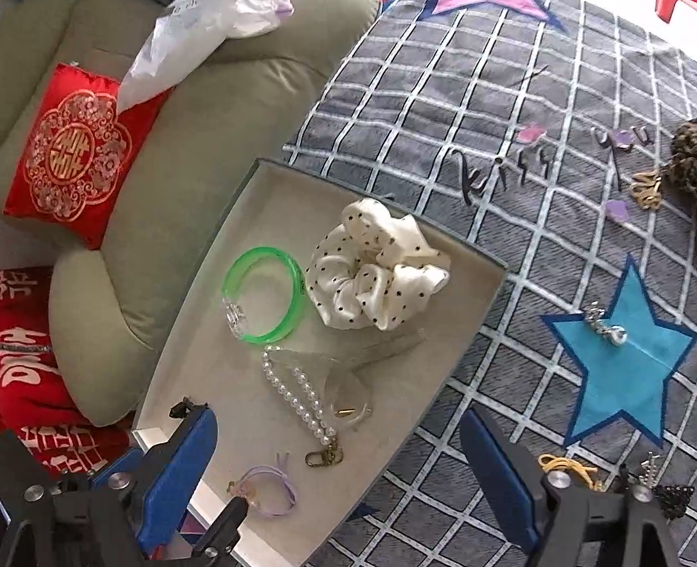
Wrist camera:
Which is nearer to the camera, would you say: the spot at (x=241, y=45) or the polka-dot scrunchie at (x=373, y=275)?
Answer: The polka-dot scrunchie at (x=373, y=275) is nearer the lens.
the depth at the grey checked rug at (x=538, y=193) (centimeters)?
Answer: Depth: 21 centimeters.
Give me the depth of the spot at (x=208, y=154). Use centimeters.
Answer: That's 48 centimeters.
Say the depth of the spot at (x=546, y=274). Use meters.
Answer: That's 0.20 meters.
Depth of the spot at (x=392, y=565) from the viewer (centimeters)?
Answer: Close to 19 centimeters.
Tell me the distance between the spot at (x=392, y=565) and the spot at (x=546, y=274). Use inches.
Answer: roughly 9 inches
